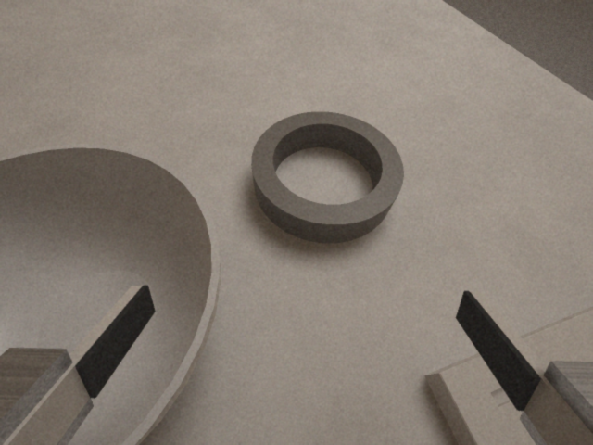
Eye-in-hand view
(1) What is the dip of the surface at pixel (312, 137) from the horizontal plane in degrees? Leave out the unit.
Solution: 90
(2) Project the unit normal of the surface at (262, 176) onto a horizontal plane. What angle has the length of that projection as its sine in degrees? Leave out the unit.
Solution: 0
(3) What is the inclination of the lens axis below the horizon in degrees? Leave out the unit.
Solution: 58
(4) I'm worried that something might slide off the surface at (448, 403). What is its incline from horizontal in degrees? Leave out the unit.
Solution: 89
